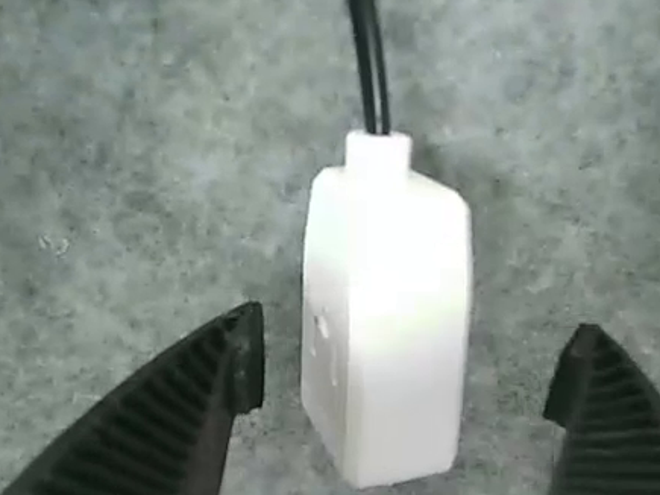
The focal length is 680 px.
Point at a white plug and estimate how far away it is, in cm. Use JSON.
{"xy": [390, 237], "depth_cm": 10.6}
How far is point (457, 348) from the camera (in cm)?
11.2
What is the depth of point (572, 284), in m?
0.140
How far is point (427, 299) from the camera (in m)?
0.108
